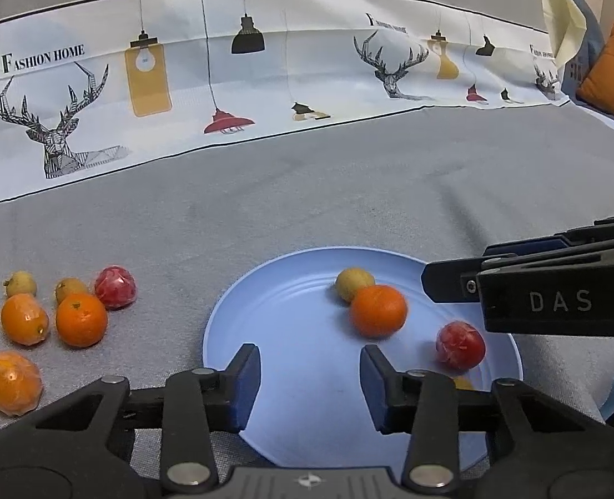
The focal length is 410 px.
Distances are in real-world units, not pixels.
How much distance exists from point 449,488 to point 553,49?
1.39 metres

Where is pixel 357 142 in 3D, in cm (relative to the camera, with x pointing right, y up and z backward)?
(7.1, 15.1, -57.2)

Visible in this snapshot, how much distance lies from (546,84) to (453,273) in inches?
45.91

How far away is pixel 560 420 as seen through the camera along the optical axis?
2.80 inches

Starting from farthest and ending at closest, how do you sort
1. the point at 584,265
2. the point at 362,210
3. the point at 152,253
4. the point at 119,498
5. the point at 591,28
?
the point at 591,28 → the point at 362,210 → the point at 152,253 → the point at 584,265 → the point at 119,498

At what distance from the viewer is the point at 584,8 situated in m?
1.05

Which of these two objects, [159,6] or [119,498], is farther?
[159,6]

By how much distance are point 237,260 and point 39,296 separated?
17.2cm

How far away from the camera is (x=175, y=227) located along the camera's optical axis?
38.1cm

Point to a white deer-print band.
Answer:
(214, 67)

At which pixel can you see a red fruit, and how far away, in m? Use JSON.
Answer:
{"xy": [459, 343], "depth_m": 0.243}

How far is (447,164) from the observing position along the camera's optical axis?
0.54 metres

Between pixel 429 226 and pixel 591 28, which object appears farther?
pixel 591 28

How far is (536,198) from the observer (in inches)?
18.86

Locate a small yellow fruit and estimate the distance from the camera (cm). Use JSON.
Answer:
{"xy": [353, 282], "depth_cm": 29.4}

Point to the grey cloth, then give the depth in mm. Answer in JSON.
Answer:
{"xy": [380, 194], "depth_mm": 453}

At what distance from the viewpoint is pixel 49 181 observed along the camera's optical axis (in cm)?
44.1

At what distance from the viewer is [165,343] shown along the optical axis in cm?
26.6

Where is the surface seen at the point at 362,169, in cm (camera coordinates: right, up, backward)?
(6.9, 9.9, -50.2)

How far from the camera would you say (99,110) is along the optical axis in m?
0.53

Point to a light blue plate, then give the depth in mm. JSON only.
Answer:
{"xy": [291, 327], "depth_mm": 281}

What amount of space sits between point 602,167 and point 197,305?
742mm
